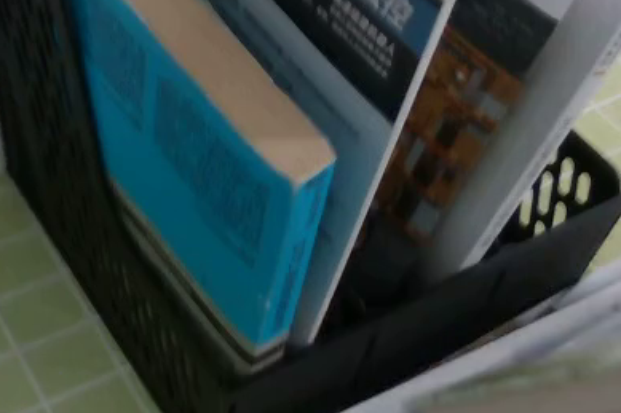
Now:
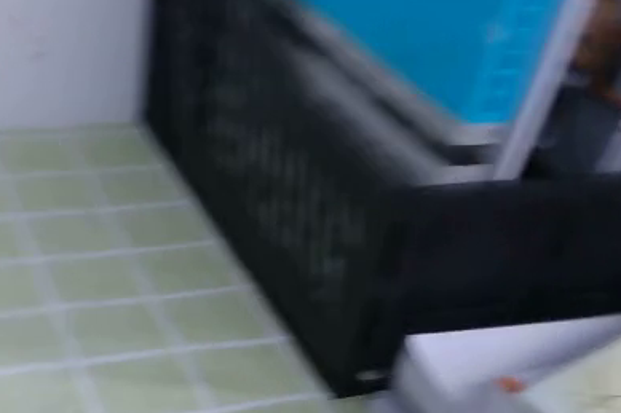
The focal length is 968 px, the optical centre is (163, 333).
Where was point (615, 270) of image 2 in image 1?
[415, 343]
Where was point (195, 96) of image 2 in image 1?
[47, 194]
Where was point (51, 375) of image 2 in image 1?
out of view
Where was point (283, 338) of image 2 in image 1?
out of view
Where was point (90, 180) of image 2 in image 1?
out of view
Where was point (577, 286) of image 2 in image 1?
[385, 364]
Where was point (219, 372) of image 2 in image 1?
out of view
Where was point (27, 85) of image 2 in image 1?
out of view
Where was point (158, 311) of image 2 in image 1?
out of view
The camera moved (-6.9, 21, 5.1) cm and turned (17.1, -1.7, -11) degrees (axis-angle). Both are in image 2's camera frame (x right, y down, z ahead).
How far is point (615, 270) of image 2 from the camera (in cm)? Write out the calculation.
In image 1: (415, 343)
Lens distortion: small
Without the rotation = (415, 343) rotated by (-17.1, 1.7, 11) degrees = (425, 697)
Shift in y = 697 - 270 = 427 px
Pixels from centre = 697 - 333 = 364 px
Depth = (focal length * move down - pixels from centre * move ahead) / shift = (968 * 21 - 364 * 5.1) / 427 = (20328 - 1856.4) / 427 = 18471.6 / 427 = 43.3 cm
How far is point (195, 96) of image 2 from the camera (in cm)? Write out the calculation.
In image 1: (47, 194)
Lens distortion: small
Without the rotation = (47, 194) rotated by (-17.1, 1.7, 11) degrees = (77, 466)
Shift in y = 466 - 96 = 370 px
Pixels from centre = 466 - 333 = 133 px
Depth = (focal length * move down - pixels from centre * move ahead) / shift = (968 * 21 - 133 * 5.1) / 370 = (20328 - 678.3) / 370 = 19649.7 / 370 = 53.1 cm
